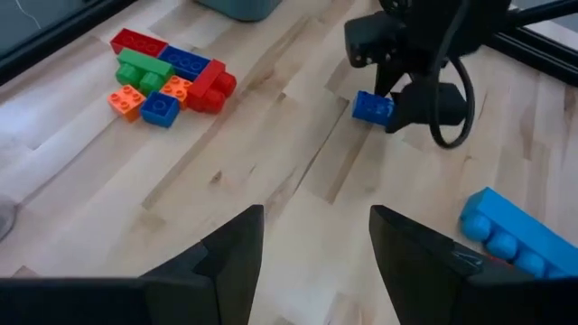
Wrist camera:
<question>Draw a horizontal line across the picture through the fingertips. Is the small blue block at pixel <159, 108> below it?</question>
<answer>Nope.</answer>
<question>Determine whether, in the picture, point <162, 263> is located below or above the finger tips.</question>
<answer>Point <162, 263> appears below the finger tips in the picture.</answer>
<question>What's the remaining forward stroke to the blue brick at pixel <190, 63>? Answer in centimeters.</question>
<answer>Looks like 30.1 centimeters.</answer>
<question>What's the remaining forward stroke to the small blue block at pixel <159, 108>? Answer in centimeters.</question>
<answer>Looks like 24.8 centimeters.</answer>
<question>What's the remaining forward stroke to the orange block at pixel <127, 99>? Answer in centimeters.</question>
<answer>Looks like 24.4 centimeters.</answer>
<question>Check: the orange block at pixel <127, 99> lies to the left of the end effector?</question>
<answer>Yep.</answer>
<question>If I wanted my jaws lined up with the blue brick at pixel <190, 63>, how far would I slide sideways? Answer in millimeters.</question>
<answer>From here, 142 millimeters left.</answer>
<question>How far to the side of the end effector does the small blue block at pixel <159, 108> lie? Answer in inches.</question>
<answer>6.6 inches left, more or less.</answer>
